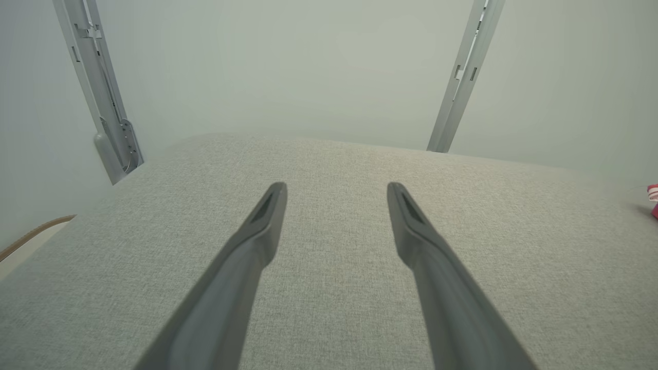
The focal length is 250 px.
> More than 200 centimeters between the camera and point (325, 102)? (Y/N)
N
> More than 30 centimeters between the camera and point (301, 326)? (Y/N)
N
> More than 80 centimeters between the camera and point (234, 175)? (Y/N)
N
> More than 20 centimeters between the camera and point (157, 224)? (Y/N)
Y
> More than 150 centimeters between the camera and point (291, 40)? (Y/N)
N
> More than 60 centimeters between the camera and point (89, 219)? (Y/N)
N
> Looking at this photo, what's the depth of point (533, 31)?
From the lens, point (533, 31) is about 61.1 centimeters away.
